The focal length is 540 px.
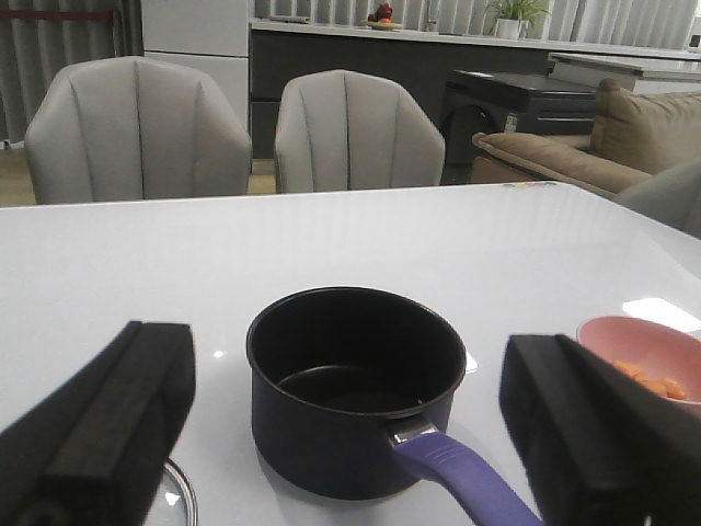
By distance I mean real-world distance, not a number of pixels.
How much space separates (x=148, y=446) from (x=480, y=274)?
0.689 meters

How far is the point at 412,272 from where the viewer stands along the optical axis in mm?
727

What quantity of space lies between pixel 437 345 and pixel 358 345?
0.280ft

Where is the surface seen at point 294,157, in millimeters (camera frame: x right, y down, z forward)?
(-138, -196, 1295)

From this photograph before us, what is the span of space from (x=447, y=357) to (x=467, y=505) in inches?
6.21

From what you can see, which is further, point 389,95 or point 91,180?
point 389,95

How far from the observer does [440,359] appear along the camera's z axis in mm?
448

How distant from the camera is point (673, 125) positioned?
5.911 ft

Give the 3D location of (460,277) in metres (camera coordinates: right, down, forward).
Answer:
(0.147, 0.053, 0.725)

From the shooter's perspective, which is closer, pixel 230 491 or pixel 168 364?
pixel 168 364

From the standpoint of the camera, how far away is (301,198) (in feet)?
3.124

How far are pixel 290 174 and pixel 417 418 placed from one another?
3.273ft

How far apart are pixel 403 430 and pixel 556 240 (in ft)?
2.021

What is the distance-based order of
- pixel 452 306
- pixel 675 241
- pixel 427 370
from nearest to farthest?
1. pixel 427 370
2. pixel 452 306
3. pixel 675 241

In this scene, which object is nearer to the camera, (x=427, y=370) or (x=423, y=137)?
(x=427, y=370)

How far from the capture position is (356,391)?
1.616ft

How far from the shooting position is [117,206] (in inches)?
33.23

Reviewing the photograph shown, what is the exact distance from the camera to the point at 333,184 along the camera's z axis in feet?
4.722

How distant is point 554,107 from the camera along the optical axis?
80.78 inches

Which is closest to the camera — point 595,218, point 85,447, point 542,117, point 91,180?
point 85,447

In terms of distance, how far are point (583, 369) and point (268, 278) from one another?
60.2cm

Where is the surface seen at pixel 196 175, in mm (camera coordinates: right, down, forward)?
(-375, -152, 1305)

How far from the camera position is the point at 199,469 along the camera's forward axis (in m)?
0.402
